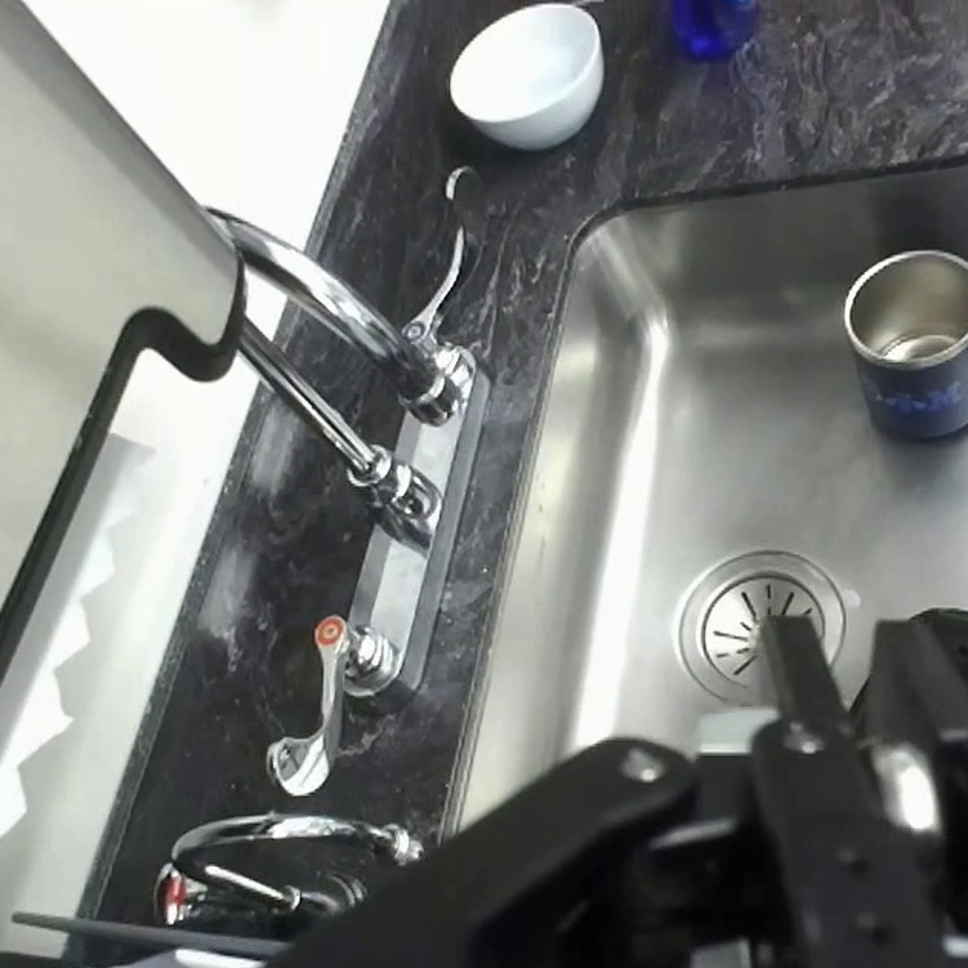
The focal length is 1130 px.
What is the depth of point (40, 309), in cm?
28.9
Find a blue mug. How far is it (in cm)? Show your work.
Position in the image: (922, 320)
Edges: (921, 251), (967, 426)
Span in pixels = √((967 − 921)² + (426 − 251)²) = 181 px
Physical span ≈ 12.6 cm
Distance from the camera = focal length × physical span ÷ span in pixels = 1130 × 12.6 ÷ 181 = 78.7 cm
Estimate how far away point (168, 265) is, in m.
0.333
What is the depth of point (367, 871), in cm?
61.4
